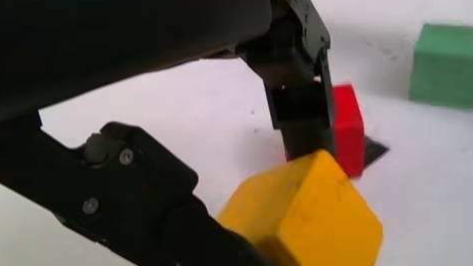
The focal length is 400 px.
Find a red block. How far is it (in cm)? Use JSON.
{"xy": [348, 126], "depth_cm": 22.3}
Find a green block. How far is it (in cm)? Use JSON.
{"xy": [451, 53], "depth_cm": 26.7}
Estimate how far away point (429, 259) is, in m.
0.205
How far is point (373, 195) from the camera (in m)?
0.242
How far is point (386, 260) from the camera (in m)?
0.209
